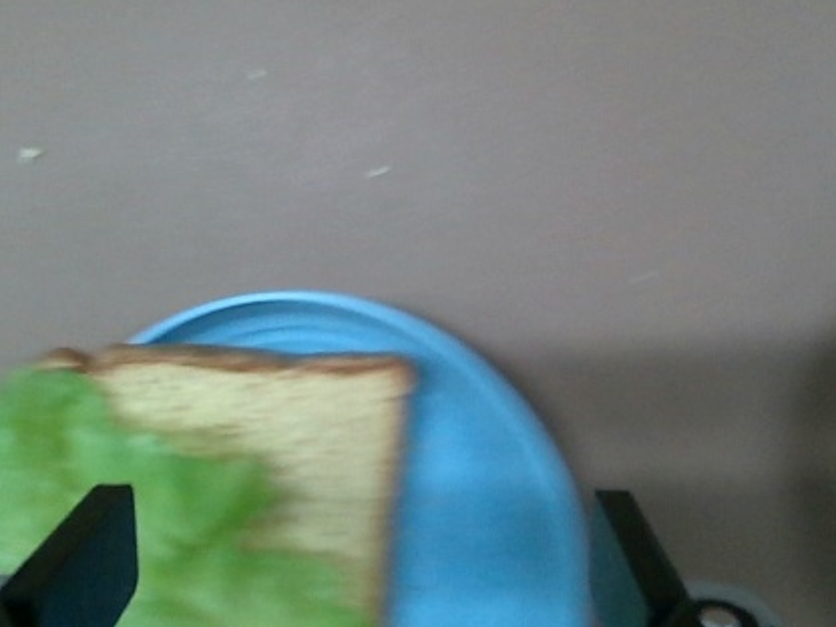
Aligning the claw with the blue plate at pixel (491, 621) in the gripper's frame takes 3.5 centimeters to the right and 9.0 centimeters down.
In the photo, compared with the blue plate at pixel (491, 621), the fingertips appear higher.
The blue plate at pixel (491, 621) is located 13.6 centimeters from the end effector's fingertips.
